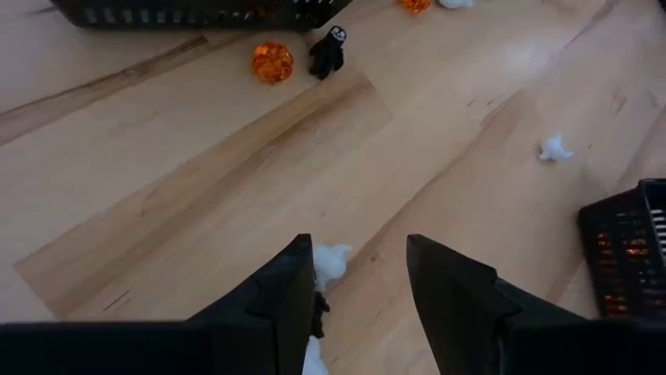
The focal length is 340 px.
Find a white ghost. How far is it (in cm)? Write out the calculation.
Location: (554, 152)
Endpoints: (539, 158), (562, 146)
Size in pixels = √((562 − 539)² + (158 − 146)²) = 26 px
Real size ≈ 2.1 cm
Distance = focal length × real size / size in pixels = 340 × 2.1 / 26 = 27.5 cm
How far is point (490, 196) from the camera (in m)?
0.247
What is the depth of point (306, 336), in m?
0.086
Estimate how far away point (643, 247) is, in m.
0.233
